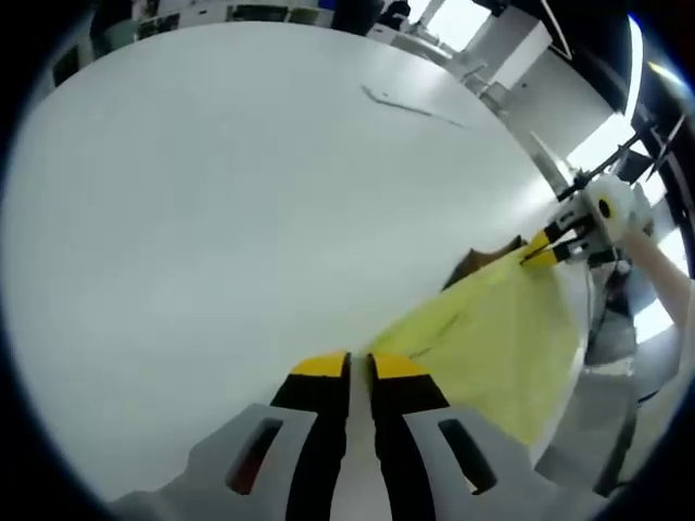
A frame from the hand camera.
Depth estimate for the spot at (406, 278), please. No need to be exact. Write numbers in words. Seventeen centimetres.
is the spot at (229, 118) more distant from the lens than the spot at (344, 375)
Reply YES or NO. YES.
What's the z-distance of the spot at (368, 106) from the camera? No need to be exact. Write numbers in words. Twenty-seven centimetres.
